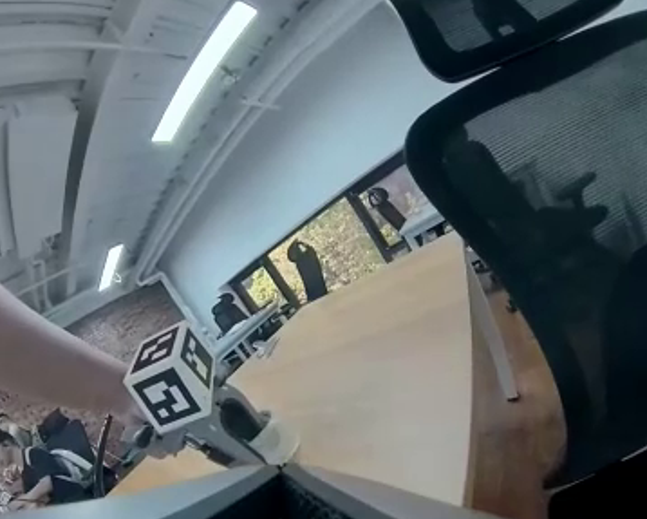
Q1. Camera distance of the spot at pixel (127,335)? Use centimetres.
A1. I'd say 357 cm.

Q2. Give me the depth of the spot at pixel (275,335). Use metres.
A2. Roughly 1.05 m.

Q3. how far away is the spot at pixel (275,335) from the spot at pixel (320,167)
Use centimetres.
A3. It's about 241 cm.

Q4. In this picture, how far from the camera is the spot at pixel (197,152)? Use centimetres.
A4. It's roughly 313 cm from the lens.

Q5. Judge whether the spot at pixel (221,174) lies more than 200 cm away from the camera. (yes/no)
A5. Yes.

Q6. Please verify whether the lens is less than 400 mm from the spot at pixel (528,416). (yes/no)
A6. No.

